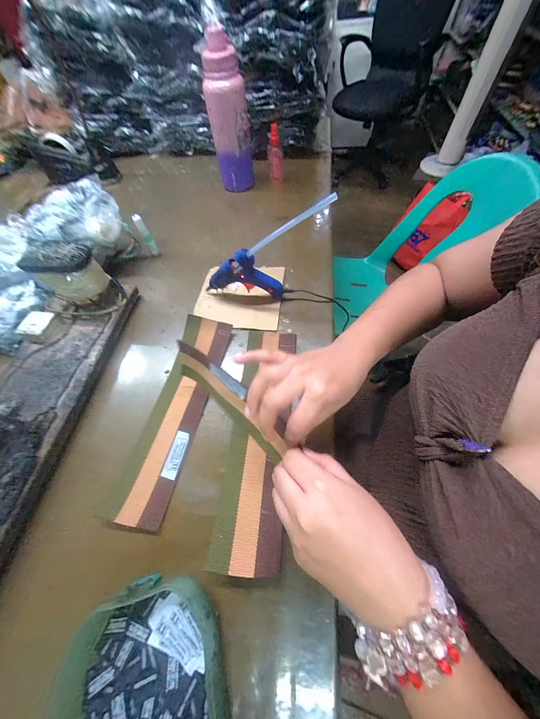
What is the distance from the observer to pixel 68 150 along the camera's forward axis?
657 millimetres

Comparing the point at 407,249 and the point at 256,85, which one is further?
the point at 407,249

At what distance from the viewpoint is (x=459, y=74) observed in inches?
63.30

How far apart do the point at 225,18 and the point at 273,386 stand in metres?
0.82

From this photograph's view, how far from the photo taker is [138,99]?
26.17 inches

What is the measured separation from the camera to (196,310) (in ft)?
1.44

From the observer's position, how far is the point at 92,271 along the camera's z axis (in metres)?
0.38

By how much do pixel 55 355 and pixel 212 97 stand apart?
596mm

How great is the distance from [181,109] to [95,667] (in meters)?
1.11

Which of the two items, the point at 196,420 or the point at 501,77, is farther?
the point at 501,77

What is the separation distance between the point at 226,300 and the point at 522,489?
42.8 cm

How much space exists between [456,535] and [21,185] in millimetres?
1377

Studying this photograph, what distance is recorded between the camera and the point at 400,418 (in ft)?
0.94

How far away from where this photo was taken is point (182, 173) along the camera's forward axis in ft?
2.63

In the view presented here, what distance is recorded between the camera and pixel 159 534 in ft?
0.90

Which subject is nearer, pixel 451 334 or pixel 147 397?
pixel 451 334

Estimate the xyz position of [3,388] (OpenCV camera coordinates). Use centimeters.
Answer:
(-40.5, 4.4, 35.3)

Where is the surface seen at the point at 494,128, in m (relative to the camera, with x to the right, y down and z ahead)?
(1.264, -1.301, 1.306)

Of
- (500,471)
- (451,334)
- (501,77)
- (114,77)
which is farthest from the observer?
(501,77)

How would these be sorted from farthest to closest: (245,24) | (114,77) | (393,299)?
(114,77) → (245,24) → (393,299)

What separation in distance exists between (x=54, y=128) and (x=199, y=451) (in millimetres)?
1114

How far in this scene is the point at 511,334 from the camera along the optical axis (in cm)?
17.0

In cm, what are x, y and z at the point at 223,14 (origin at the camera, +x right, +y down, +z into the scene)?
(-9.9, -73.9, 49.6)
